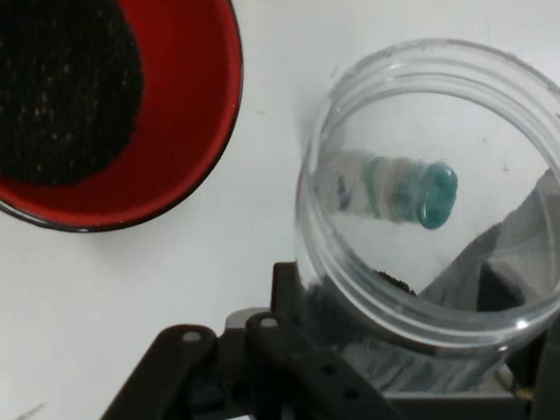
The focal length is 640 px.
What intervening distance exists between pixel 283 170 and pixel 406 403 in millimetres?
332

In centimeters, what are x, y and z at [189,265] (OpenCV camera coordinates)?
(-5.6, 3.5, 40.1)

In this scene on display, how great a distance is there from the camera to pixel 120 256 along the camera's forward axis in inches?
14.58

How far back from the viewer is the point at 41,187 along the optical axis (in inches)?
12.03

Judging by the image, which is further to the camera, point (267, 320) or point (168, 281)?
point (168, 281)

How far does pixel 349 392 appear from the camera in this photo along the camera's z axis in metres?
0.110

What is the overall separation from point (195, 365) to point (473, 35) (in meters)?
0.502

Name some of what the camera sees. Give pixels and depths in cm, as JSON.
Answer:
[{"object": "red bowl", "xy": [198, 123], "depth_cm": 33.8}]

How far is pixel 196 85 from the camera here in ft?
1.122

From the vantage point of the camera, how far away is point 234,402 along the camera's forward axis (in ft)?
0.447

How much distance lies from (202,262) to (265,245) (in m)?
0.051

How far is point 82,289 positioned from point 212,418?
0.242 m

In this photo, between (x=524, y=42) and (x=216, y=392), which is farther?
(x=524, y=42)

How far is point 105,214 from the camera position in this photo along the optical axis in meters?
0.297

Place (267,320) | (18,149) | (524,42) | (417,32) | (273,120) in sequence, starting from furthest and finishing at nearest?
(524,42) > (417,32) > (273,120) > (18,149) > (267,320)

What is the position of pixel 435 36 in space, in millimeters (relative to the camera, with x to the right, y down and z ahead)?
(127, -141, 528)

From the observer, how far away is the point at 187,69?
1.129 feet

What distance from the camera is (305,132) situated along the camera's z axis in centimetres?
45.0
